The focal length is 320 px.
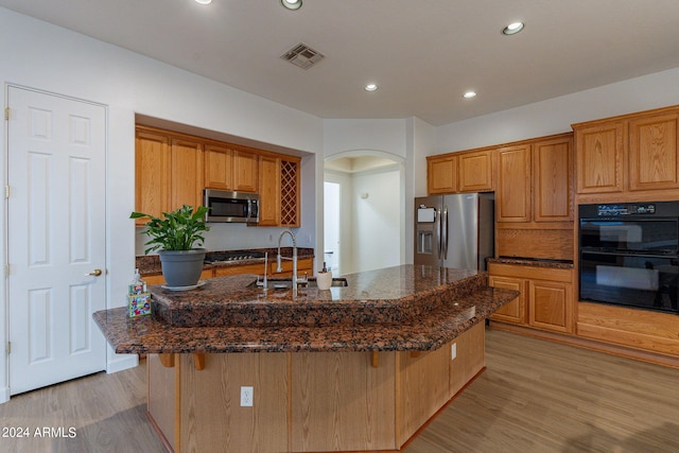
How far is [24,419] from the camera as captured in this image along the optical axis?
221 centimetres

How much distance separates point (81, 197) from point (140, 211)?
1.90 feet

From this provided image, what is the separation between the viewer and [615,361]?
313cm

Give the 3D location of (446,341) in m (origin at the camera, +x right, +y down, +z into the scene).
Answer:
(0.53, 0.57, 1.60)

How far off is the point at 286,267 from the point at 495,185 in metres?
3.03

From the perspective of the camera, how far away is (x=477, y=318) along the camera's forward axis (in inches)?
76.8

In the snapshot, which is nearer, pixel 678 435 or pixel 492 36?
pixel 678 435

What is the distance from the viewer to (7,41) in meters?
2.42

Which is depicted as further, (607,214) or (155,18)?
(607,214)

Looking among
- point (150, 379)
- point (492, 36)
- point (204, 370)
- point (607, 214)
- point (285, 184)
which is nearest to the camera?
point (204, 370)

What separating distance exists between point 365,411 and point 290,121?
3652 mm

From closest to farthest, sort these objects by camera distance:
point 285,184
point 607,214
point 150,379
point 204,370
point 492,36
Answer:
point 204,370
point 150,379
point 492,36
point 607,214
point 285,184

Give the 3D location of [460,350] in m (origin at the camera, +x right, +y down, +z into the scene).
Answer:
(0.96, 0.98, 2.55)

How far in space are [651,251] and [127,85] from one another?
16.9 feet

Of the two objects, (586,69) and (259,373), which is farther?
(586,69)

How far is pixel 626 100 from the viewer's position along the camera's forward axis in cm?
352

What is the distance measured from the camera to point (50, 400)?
2451mm

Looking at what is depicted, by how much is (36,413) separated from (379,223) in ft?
18.5

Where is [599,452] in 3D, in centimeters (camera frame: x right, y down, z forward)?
(152, 132, 188)

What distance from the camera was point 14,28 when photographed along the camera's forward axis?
244 cm

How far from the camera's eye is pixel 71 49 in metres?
2.69

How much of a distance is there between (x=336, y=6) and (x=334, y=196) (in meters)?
4.85

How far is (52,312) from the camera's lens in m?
2.64
